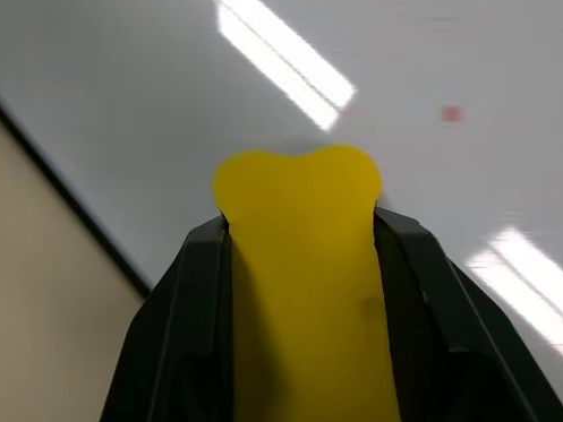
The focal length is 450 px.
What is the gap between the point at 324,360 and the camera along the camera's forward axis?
0.273 feet

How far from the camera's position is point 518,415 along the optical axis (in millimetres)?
59

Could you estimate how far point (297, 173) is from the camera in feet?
0.313

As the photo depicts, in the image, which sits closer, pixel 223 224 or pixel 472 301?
pixel 472 301

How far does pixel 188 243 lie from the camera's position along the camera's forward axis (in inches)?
3.31

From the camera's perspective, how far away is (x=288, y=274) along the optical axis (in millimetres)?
89

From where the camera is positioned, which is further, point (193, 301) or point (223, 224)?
point (223, 224)

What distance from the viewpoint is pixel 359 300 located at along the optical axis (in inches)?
3.43

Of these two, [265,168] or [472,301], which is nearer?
[472,301]

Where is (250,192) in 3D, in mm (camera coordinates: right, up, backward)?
(-7, 4, -94)

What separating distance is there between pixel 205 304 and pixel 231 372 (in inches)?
0.58

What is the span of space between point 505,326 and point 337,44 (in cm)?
8.2

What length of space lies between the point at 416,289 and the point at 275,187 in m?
0.036

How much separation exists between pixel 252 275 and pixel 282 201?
16 millimetres

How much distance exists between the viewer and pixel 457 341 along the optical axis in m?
0.065

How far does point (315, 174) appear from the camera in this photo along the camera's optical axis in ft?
0.312

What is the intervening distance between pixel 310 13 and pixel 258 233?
0.067 meters

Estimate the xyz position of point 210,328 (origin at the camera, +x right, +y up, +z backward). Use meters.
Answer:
(-0.010, -0.017, -0.065)

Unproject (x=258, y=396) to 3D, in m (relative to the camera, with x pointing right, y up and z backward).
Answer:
(-0.004, -0.034, -0.083)

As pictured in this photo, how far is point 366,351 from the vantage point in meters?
0.084

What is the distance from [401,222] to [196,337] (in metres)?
0.049
